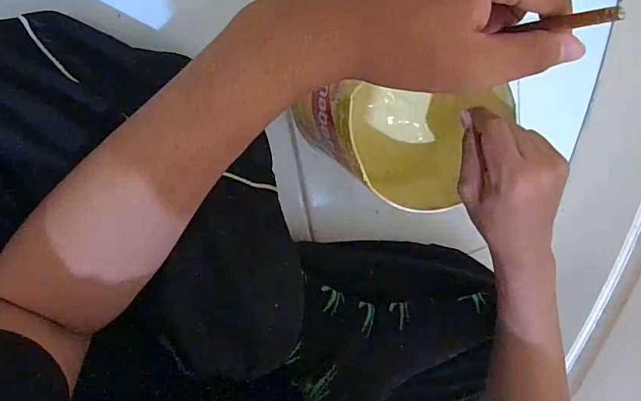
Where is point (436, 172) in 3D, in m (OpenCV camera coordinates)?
(0.119, -0.029, 0.478)

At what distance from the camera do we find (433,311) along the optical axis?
45.6 centimetres

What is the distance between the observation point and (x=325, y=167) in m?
0.507

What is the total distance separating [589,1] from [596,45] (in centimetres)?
6.8

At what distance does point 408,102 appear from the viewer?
46.1 cm

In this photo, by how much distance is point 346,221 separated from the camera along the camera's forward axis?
0.502 meters

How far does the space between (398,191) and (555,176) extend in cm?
18.3

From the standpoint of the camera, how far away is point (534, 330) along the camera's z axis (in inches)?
14.37

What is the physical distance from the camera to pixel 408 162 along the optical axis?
472mm

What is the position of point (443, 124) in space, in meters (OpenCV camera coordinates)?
(0.126, -0.079, 0.473)

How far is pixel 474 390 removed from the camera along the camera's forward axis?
18.51 inches

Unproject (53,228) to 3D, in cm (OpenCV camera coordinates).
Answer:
(-14.0, 1.4, 22.1)

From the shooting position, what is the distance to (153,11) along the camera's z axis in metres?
0.394

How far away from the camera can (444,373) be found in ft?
1.513

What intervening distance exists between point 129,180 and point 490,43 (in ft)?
0.569
